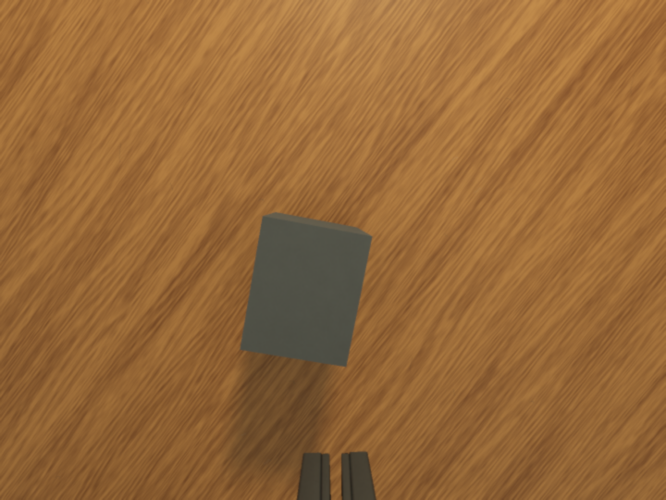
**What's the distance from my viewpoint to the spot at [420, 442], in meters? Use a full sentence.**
Measured from the camera, the spot at [420, 442] is 0.263 m away.

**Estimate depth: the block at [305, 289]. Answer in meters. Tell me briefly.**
The depth of the block at [305, 289] is 0.182 m.

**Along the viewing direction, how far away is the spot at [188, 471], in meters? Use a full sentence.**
Judging by eye, the spot at [188, 471] is 0.258 m from the camera.

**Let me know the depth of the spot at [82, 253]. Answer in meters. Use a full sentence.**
From where the picture was taken, the spot at [82, 253] is about 0.239 m away.

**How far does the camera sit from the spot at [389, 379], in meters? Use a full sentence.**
The spot at [389, 379] has a depth from the camera of 0.257 m.

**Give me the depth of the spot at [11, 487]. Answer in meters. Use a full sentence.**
The camera is separated from the spot at [11, 487] by 0.253 m.

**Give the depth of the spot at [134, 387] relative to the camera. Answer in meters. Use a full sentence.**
The z-distance from the camera to the spot at [134, 387] is 0.250 m.

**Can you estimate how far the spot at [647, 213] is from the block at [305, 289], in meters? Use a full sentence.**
Between the block at [305, 289] and the spot at [647, 213], the distance is 0.222 m.

